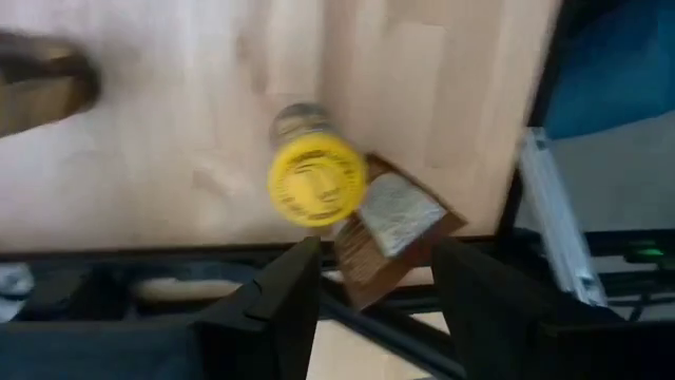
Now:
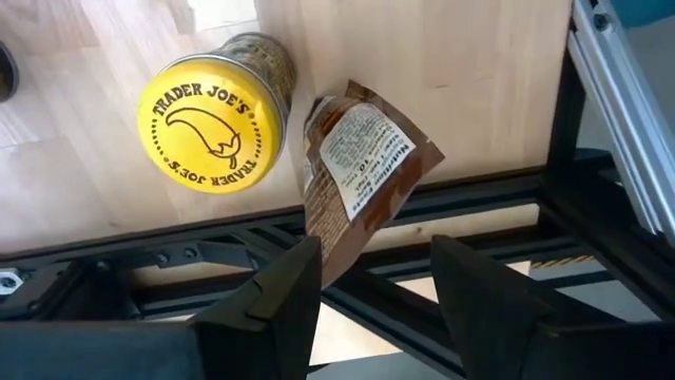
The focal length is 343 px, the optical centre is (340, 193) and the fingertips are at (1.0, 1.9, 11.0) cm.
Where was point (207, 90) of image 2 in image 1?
[329, 156]
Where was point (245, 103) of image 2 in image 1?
[350, 169]
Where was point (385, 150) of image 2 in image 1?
[420, 211]
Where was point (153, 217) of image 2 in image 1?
[176, 235]
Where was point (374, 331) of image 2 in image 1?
[390, 349]
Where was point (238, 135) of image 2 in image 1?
[339, 188]
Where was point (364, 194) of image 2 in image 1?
[400, 239]
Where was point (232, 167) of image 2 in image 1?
[326, 208]
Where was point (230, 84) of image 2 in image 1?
[344, 155]
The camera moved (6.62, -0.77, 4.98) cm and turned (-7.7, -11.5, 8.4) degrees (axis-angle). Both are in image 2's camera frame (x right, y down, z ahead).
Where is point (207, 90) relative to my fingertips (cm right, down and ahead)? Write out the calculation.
In image 1: (329, 156)
Lens distortion: small
With the camera's turn undone = (329, 156) rotated by (7.7, 11.5, -8.4) degrees = (390, 105)
Parallax in x = 390 - 207 = 183 px
Pixels from centre = 390 - 340 = 50 px
Depth = (focal length * move right - pixels from centre * move ahead) / parallax = (343 * 6.62 - 50 * 4.98) / 183 = (2270.66 - 249) / 183 = 2021.66 / 183 = 11.0 cm
Right of the camera = (x - centre x) * depth / focal length = (207 - 340) * 11.0 / 343 = -4.3 cm
Down from the camera = (y - centre y) * depth / focal length = (90 - 193) * 11.0 / 343 = -3.3 cm
Offset = (right, down, depth) - fingertips = (-4.3, -3.3, 11.0) - (1.0, 1.9, 11.0) = (-5.3, -5.2, 0.0) cm
If I closed now, would that point be between the fingertips? no
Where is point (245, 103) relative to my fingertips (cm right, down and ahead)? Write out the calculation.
In image 1: (350, 169)
Lens distortion: small
With the camera's turn undone = (350, 169) rotated by (7.7, 11.5, -8.4) degrees = (414, 114)
Parallax in x = 414 - 245 = 169 px
Pixels from centre = 414 - 340 = 74 px
Depth = (focal length * move right - pixels from centre * move ahead) / parallax = (343 * 6.62 - 74 * 4.98) / 169 = (2270.66 - 368.52) / 169 = 1902.14 / 169 = 11.3 cm
Right of the camera = (x - centre x) * depth / focal length = (245 - 340) * 11.3 / 343 = -3.1 cm
Down from the camera = (y - centre y) * depth / focal length = (103 - 193) * 11.3 / 343 = -3.0 cm
Offset = (right, down, depth) - fingertips = (-3.1, -3.0, 11.3) - (1.0, 1.9, 11.0) = (-4.1, -4.9, 0.3) cm
If I closed now, would that point be between the fingertips? no
